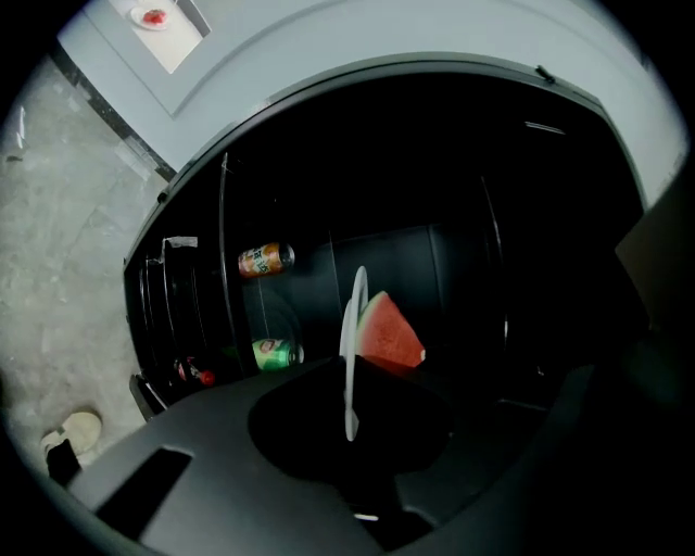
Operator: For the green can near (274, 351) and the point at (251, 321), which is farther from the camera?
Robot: the point at (251, 321)
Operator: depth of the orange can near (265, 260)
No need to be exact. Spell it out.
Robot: three hundred three millimetres
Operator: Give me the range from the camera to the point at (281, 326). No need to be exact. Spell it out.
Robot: three hundred seventy-one millimetres
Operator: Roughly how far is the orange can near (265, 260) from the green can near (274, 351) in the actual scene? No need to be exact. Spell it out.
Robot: one hundred seventy-eight millimetres
